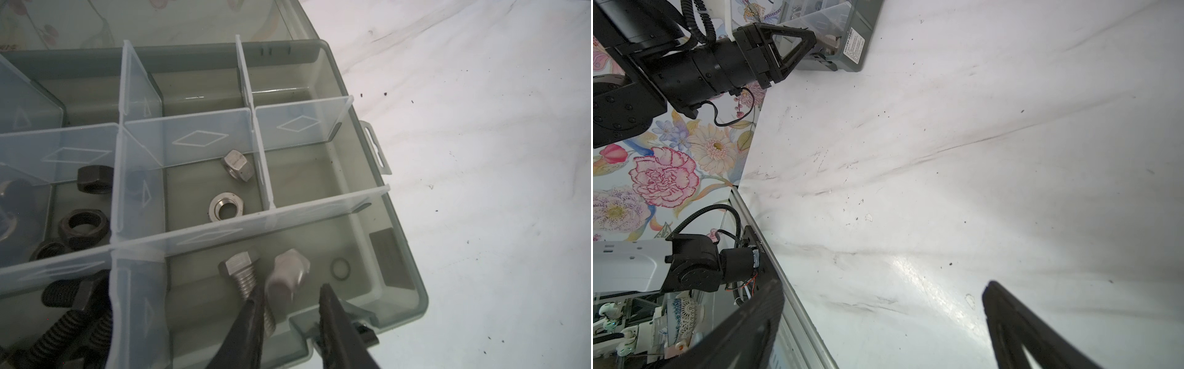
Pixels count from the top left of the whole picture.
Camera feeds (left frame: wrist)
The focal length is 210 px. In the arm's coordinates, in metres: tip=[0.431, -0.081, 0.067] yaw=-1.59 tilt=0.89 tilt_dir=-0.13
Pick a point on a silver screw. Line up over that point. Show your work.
Silver screw: pixel (288, 275)
Spot straight below the gripper: (285, 295)
Gap right in the image: about 0.002 m
Gap up in the image: about 0.010 m
Image right, in the arm's axes = (cos(yaw), sin(yaw)) = (cos(-1.59), sin(-1.59)) = (-0.019, -1.000)
Image up, in the arm's axes = (-sin(yaw), cos(yaw)) = (1.000, -0.019)
Move = gap right * image right + gap up * image up = 0.002 * (-0.019, -1.000) + 0.010 * (1.000, -0.019) = (0.010, -0.002) m
New position = tip + move = (0.431, -0.081) + (0.010, -0.002) = (0.441, -0.083) m
Length of the move = sqrt(0.010^2 + (-0.002)^2) = 0.010 m
Lined up before the move (within 0.02 m)? 0.010 < 0.02, so yes
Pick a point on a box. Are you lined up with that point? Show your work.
Box: pixel (399, 261)
Spot straight below the gripper: (285, 295)
Gap right in the image: about 0.071 m
Gap up in the image: about 0.016 m
Image right, in the arm's axes = (cos(yaw), sin(yaw)) = (cos(-1.59), sin(-1.59)) = (-0.019, -1.000)
Image up, in the arm's axes = (-sin(yaw), cos(yaw)) = (1.000, -0.019)
Move = gap right * image right + gap up * image up = 0.071 * (-0.019, -1.000) + 0.016 * (1.000, -0.019) = (0.015, -0.071) m
New position = tip + move = (0.431, -0.081) + (0.015, -0.071) = (0.446, -0.152) m
Length of the move = sqrt(0.015^2 + (-0.071)^2) = 0.073 m
Lined up (within 0.02 m)? 0.073 >= 0.02, so no
